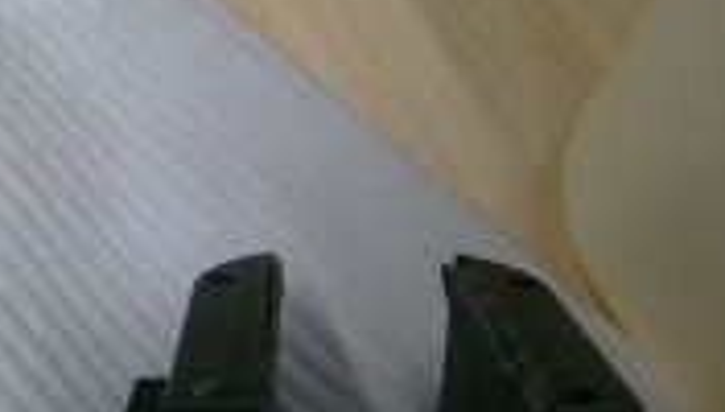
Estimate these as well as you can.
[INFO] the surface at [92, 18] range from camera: 13.3 centimetres
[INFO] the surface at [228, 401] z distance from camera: 6.9 centimetres
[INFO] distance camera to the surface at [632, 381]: 12.2 centimetres
